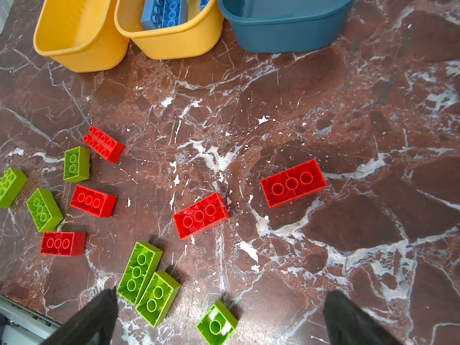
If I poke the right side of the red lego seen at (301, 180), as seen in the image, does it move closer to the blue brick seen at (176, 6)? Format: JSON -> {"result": "yes"}
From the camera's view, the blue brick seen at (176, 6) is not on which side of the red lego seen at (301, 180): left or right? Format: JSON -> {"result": "right"}
